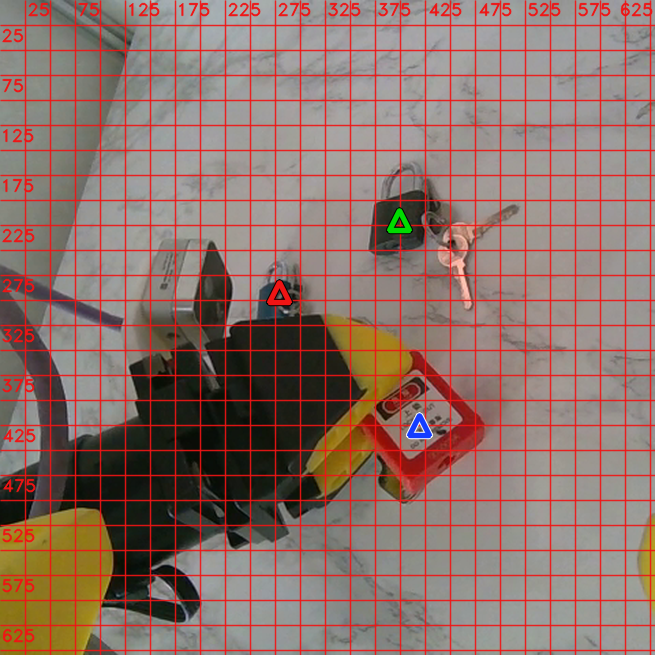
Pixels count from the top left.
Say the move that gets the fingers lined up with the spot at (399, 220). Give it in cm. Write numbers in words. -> right: one centimetre and up: one centimetre
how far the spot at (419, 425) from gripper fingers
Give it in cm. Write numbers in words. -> twelve centimetres
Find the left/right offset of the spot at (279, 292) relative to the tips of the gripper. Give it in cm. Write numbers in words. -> left: six centimetres
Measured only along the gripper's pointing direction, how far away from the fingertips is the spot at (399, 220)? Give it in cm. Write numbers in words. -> twenty-one centimetres
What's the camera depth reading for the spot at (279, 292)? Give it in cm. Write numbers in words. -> thirty-three centimetres
